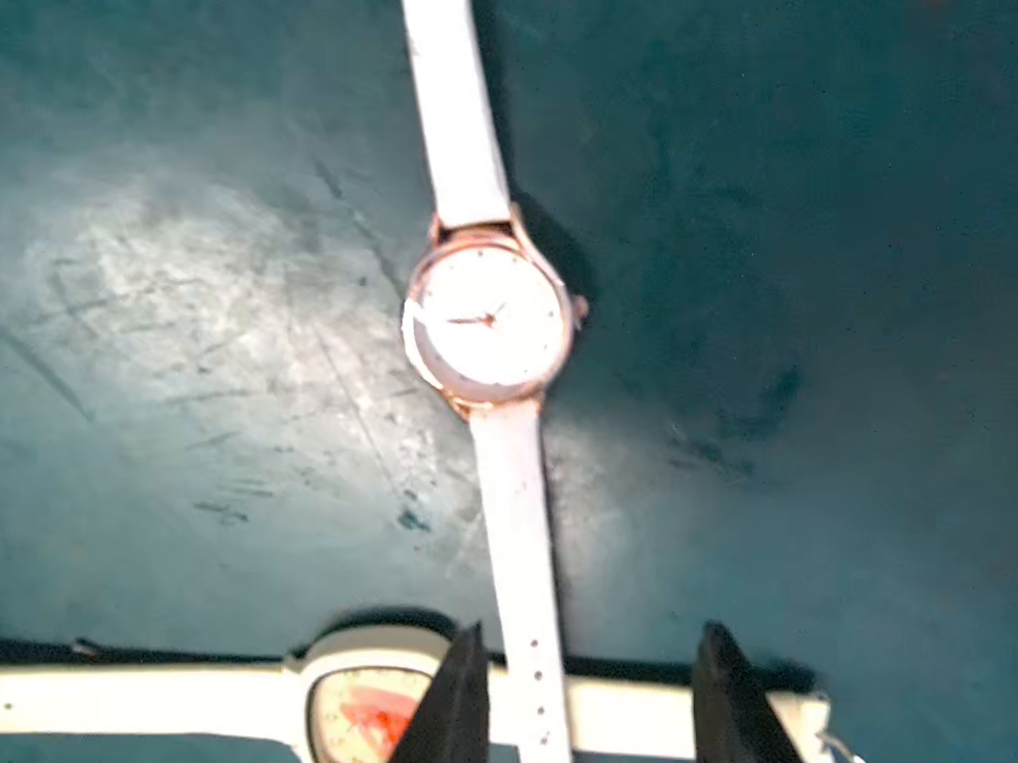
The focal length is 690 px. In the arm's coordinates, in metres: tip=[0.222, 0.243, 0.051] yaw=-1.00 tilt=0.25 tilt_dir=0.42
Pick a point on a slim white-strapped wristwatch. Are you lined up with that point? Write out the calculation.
Slim white-strapped wristwatch: at (492, 319)
Going straight down, the gripper lands at: (572, 508)
Offset right in the picture ≈ -0.014 m
Offset up in the picture ≈ 0.040 m
Picture right, in the arm's axes = (cos(yaw), sin(yaw)) = (cos(-1.00), sin(-1.00)) = (0.540, -0.841)
Picture up, in the arm's axes = (-sin(yaw), cos(yaw)) = (0.841, 0.540)
Move = offset right × picture right + offset up × picture up = -0.014 × (0.540, -0.841) + 0.040 × (0.841, 0.540) = (0.026, 0.033) m
Target = tip + move = (0.222, 0.243) + (0.026, 0.033) = (0.248, 0.276) m
Distance to move = √(0.026² + 0.033²) = 0.042 m
Lined up (within 0.02 m)? 0.042 ≥ 0.02, so no
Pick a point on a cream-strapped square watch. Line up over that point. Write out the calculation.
Cream-strapped square watch: at (21, 697)
Going straight down, the gripper lands at: (572, 508)
Offset right in the picture ≈ -0.113 m
Offset up in the picture ≈ -0.037 m
Picture right, in the arm's axes = (cos(yaw), sin(yaw)) = (cos(-1.00), sin(-1.00)) = (0.540, -0.841)
Picture up, in the arm's axes = (-sin(yaw), cos(yaw)) = (0.841, 0.540)
Move = offset right × picture right + offset up × picture up = -0.113 × (0.540, -0.841) + (-0.037) × (0.841, 0.540) = (-0.092, 0.075) m
Target = tip + move = (0.222, 0.243) + (-0.092, 0.075) = (0.130, 0.318) m
Distance to move = √((-0.092)² + 0.075²) = 0.119 m
Lined up already (within 0.02 m)? 0.119 ≥ 0.02, so no
